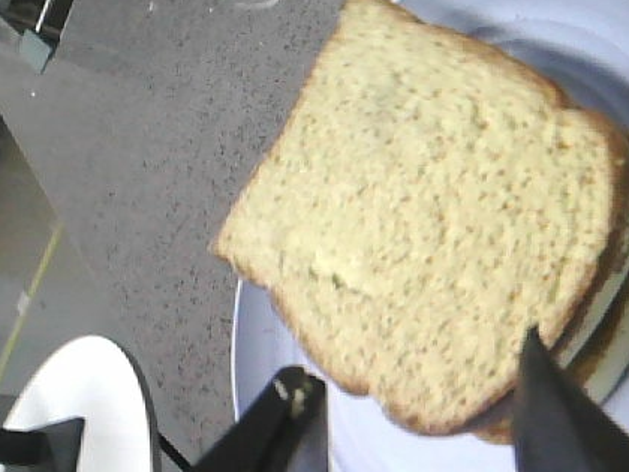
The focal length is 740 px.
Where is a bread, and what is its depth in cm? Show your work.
Position in the image: (433, 210)
Edges: (334, 378), (521, 62)
Apparent span = √((521 − 334)² + (378 − 62)²) = 367 px
Physical span ≈ 10.6 cm
Distance from the camera = focal length × physical span ÷ apparent span = 740 × 10.6 ÷ 367 = 21.4 cm
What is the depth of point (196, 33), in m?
0.524
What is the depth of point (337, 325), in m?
0.222
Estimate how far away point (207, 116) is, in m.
0.477
